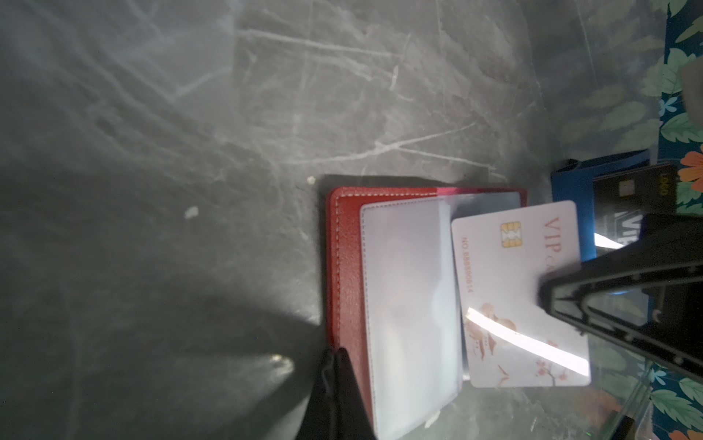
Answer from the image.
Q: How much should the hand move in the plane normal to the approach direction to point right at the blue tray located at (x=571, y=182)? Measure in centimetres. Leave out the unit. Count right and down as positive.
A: 18.0, -2.6
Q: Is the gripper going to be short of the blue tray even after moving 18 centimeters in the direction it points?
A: nope
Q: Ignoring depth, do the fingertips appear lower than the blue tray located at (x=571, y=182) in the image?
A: yep
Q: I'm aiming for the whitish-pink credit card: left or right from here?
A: right
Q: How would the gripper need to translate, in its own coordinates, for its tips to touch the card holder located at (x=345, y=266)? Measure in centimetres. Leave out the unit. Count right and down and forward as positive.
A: 0.1, -3.1, 1.4
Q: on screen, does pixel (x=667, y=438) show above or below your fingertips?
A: below
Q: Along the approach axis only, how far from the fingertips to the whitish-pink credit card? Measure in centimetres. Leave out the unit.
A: 3.3
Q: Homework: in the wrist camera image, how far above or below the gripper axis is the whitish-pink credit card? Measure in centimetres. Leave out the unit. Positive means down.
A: -0.2
